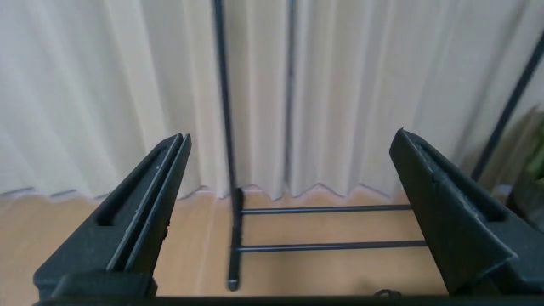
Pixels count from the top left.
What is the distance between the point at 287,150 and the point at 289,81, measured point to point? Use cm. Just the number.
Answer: 26.2
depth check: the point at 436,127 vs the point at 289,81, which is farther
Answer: point at 436,127
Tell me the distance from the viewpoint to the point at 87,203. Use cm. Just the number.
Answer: 110.8
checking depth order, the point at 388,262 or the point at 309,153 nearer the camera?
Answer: point at 388,262
